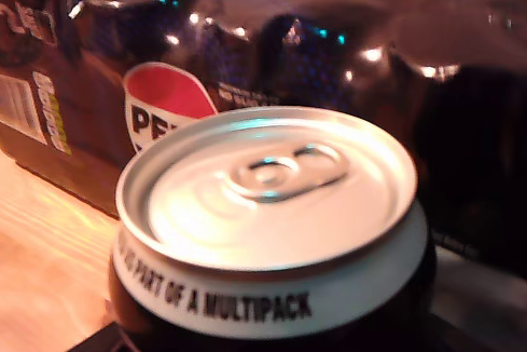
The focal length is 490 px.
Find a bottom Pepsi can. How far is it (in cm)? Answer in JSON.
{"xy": [272, 258], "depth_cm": 7.2}
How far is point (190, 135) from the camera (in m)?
0.10
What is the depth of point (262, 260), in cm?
7.2
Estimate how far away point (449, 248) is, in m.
0.13
